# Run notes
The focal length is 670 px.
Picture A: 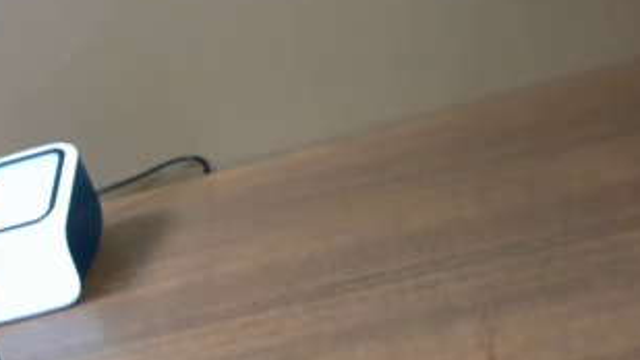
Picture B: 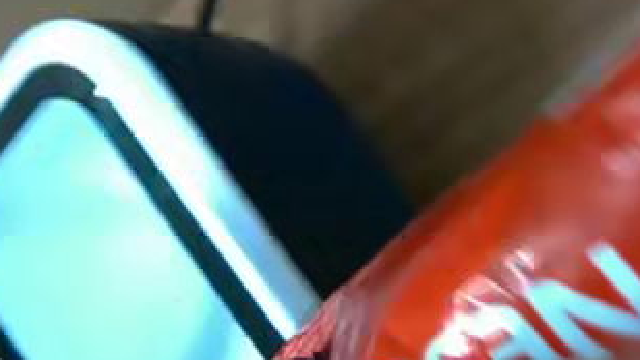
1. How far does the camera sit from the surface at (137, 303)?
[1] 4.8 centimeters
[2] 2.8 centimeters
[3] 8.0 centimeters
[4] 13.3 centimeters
4
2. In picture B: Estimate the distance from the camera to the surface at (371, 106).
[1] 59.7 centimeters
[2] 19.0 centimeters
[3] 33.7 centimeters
2
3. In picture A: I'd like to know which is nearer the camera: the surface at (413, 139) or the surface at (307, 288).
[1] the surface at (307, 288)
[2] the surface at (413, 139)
1
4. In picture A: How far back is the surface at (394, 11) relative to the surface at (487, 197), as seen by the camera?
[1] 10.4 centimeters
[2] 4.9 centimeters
1
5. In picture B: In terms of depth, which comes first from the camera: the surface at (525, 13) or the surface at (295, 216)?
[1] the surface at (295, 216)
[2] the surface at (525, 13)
1
